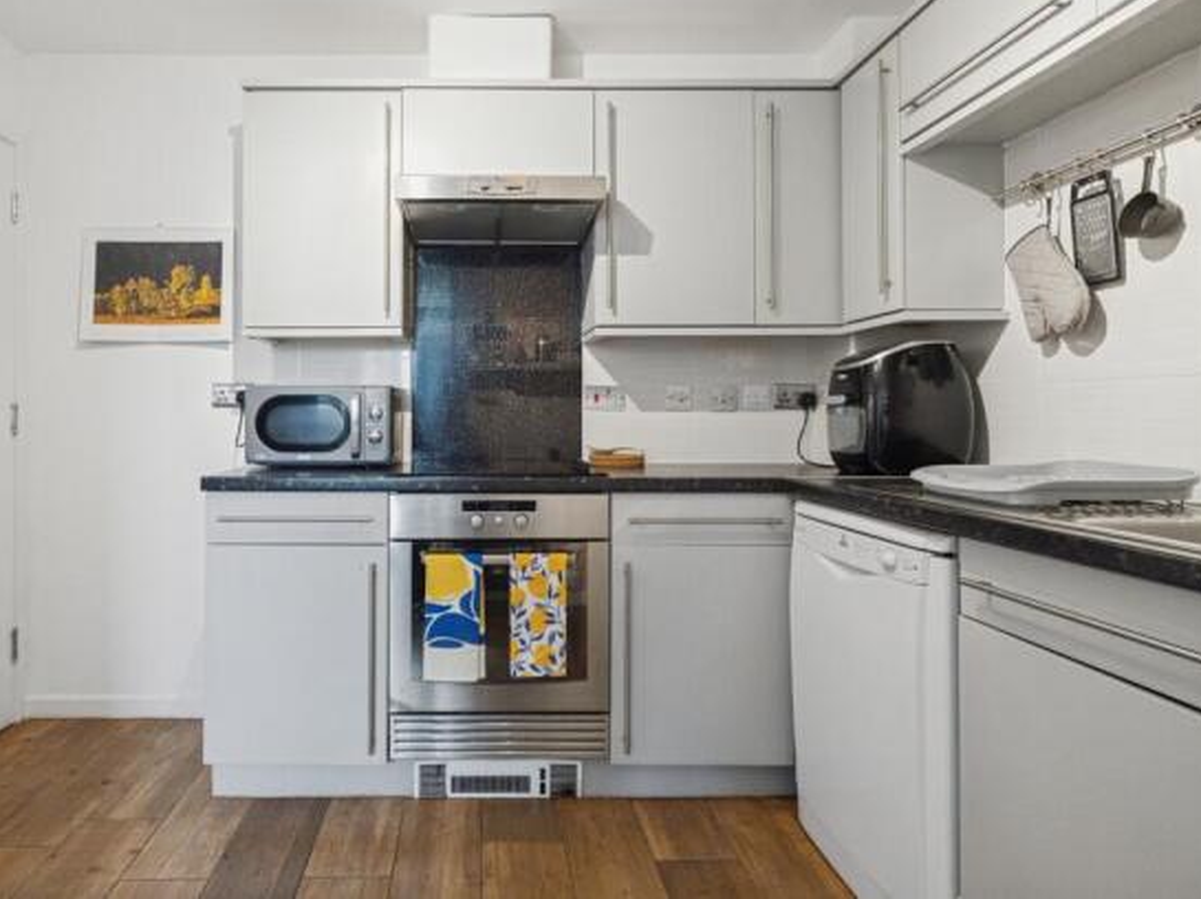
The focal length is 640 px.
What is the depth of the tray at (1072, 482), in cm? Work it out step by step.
Endpoints: (924, 487), (1198, 479)
Actual size ~ 55.3 cm
Apparent size = sqrt((1198 - 924)**2 + (487 - 479)**2) = 274 px
Distance from the camera = focal length * actual size / apparent size = 640 * 55.3 / 274 = 129.2 cm
